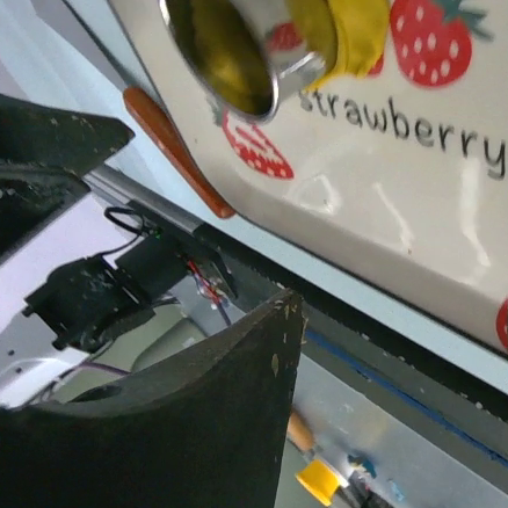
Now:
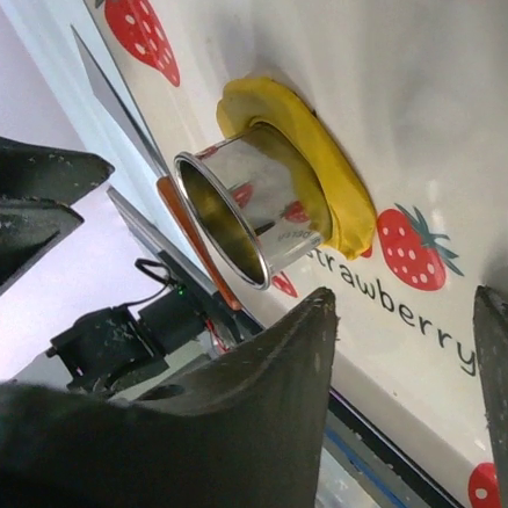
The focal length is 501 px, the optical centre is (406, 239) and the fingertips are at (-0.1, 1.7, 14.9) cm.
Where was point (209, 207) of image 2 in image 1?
[197, 31]
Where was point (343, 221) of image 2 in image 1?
[351, 27]
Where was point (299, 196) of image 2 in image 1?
[293, 14]
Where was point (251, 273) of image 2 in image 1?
[255, 105]
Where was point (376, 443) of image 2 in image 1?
[386, 338]
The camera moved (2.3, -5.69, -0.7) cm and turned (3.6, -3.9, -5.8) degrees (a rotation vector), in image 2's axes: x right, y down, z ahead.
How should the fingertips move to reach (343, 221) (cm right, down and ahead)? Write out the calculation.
Same point in image 1: (351, 27)
Lens distortion: small
Corrected for the turn = (351, 27) rotated by (-3.6, 3.9, 5.8) degrees = (406, 61)
Disparity in y = 61 - 221 = -160 px
Pixels from centre = 61 - 239 = -178 px
Depth = (focal length * move down - pixels from centre * move ahead) / disparity = (501 * (-5.69) - (-178) * (-0.7)) / (-160) = (-2850.69 - 124.6) / (-160) = -2975.29 / (-160) = 18.6 cm
Right of the camera = (x - centre x) * depth / focal length = (343 - 406) * 18.6 / 501 = -2.3 cm
Down from the camera = (y - centre y) * depth / focal length = (221 - 239) * 18.6 / 501 = -0.7 cm
From the fingertips = (right, down, depth) - fingertips = (-2.3, -0.7, 18.6) - (-0.1, 1.7, 14.9) = (-2.2, -2.4, 3.7) cm
Between the fingers? no
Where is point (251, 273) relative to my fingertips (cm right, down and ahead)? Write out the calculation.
Same point in image 1: (255, 105)
Lens distortion: small
Corrected for the turn = (255, 105) rotated by (-3.6, 3.9, 5.8) degrees = (306, 128)
Disparity in y = 128 - 273 = -145 px
Pixels from centre = 128 - 239 = -111 px
Depth = (focal length * move down - pixels from centre * move ahead) / disparity = (501 * (-5.69) - (-111) * (-0.7)) / (-145) = (-2850.69 - 77.7) / (-145) = -2928.39 / (-145) = 20.2 cm
Right of the camera = (x - centre x) * depth / focal length = (251 - 406) * 20.2 / 501 = -6.2 cm
Down from the camera = (y - centre y) * depth / focal length = (273 - 239) * 20.2 / 501 = 1.4 cm
From the fingertips = (right, down, depth) - fingertips = (-6.2, 1.4, 20.2) - (-0.1, 1.7, 14.9) = (-6.1, -0.3, 5.3) cm
Between the fingers? no
